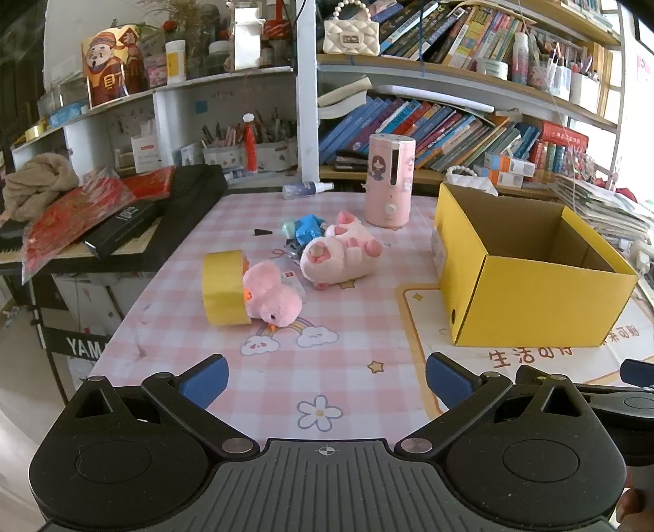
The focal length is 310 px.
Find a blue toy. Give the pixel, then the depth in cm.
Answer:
[307,228], 40.3 cm

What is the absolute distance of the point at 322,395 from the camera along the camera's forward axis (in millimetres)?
276

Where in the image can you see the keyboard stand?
[83,348]

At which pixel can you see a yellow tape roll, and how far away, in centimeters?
(222, 288), 30.0 centimeters

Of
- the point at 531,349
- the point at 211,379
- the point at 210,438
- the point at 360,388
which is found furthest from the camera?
the point at 531,349

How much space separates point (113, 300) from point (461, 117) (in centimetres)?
138.0

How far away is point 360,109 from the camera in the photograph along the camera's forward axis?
68.2cm

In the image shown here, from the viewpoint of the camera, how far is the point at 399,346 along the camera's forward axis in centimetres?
32.5

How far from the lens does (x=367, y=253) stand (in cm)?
37.9

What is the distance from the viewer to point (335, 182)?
0.75 meters

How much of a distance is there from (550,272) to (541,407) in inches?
10.03

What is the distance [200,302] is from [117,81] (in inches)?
29.60

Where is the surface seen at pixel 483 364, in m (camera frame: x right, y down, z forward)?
(0.171, 0.090, 0.298)

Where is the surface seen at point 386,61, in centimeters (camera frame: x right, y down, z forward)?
(13.2, -50.2, 55.2)

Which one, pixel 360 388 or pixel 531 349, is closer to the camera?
pixel 360 388

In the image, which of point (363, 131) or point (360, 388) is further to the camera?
point (363, 131)

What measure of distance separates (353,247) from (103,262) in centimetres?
48.8

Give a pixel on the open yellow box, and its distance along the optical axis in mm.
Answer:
[531,295], 272 mm

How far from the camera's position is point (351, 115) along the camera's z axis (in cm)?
69.2

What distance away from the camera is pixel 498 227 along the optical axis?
0.45m

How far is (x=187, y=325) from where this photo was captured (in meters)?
0.35

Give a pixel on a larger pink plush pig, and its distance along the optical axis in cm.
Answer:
[339,255], 37.8 cm

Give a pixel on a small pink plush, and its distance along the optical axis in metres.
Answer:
[271, 296], 0.327 metres
